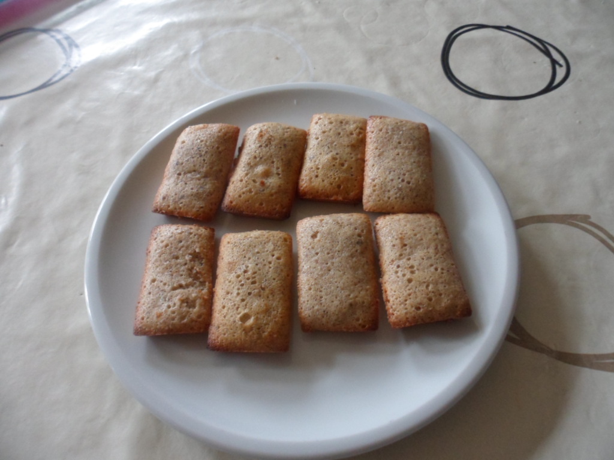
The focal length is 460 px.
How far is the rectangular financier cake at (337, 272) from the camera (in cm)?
28.9
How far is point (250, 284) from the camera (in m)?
0.281
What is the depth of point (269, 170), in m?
0.325
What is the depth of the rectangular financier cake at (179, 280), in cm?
29.1
